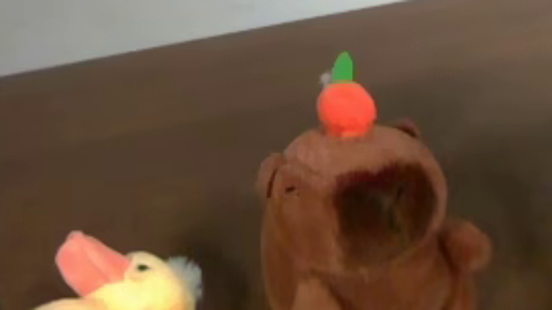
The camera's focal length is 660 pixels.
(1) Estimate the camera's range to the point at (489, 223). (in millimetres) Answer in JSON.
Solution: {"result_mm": 351}
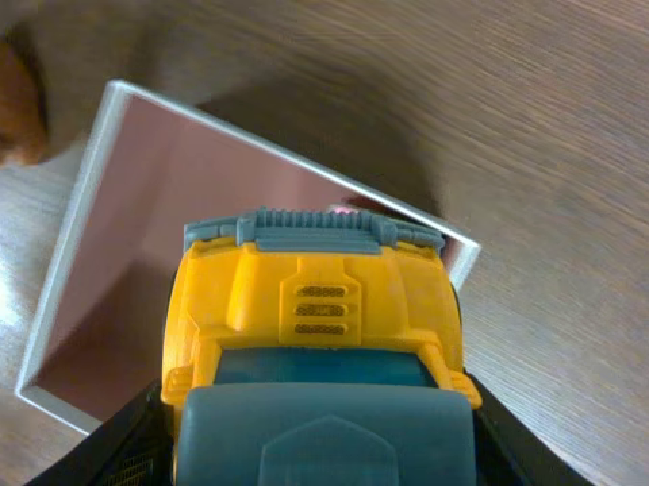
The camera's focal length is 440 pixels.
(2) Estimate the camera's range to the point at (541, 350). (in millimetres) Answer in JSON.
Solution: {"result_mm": 299}
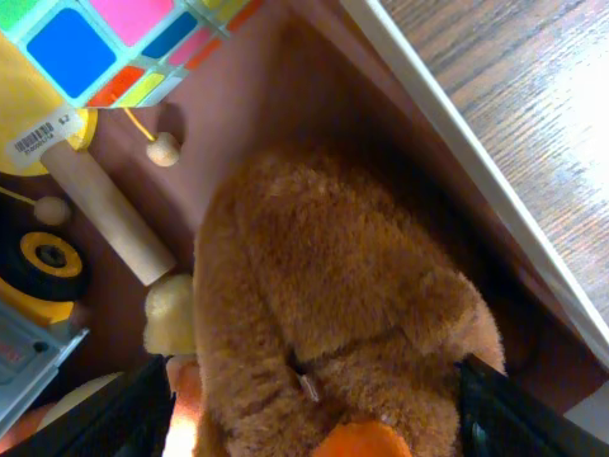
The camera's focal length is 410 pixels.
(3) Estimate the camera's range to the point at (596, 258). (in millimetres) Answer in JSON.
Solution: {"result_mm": 175}
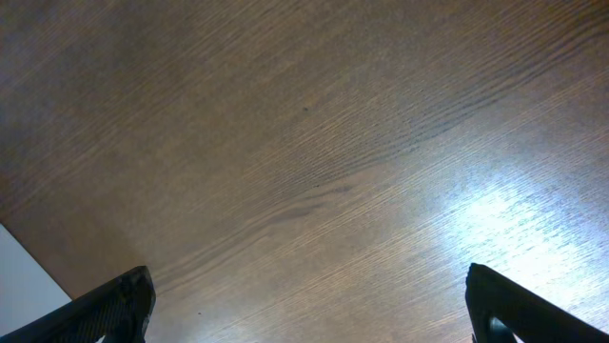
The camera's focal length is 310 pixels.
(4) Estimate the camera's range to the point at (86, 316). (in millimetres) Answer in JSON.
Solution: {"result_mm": 67}
